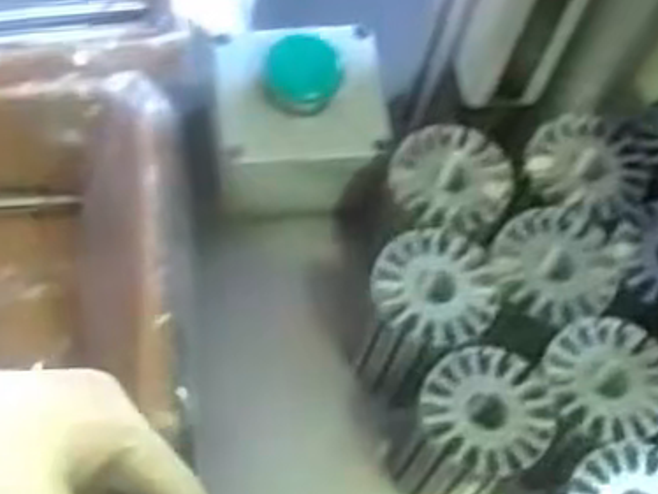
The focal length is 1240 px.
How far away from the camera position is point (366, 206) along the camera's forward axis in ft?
2.10

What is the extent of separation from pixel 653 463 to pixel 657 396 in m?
0.03

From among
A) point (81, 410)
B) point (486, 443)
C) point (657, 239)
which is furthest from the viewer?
point (657, 239)

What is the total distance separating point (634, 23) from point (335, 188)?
0.16 m

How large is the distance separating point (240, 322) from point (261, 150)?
0.12 meters

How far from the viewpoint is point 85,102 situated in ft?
2.09

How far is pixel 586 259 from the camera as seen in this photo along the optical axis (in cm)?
55.6

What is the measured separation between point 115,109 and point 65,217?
0.361 ft

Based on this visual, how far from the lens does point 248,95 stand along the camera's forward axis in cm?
59.7

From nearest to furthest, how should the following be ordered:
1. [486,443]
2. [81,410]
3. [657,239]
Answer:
[81,410]
[486,443]
[657,239]

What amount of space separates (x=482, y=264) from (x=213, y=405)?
0.20m

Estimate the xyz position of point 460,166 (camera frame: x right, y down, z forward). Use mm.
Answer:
(58, -37, 568)

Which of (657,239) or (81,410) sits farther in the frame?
(657,239)

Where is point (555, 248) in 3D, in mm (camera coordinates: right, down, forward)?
(97, 0, 558)

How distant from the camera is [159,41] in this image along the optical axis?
656 mm

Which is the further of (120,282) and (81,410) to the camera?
(120,282)

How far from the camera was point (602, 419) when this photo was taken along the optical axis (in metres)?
0.53

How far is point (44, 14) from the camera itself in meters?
0.67

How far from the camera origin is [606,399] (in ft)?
1.75

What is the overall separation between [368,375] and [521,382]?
102mm

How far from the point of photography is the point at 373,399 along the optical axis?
60.5 centimetres

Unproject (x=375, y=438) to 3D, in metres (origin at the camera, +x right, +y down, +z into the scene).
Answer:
(0.021, 0.090, 0.600)

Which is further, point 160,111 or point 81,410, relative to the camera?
point 160,111
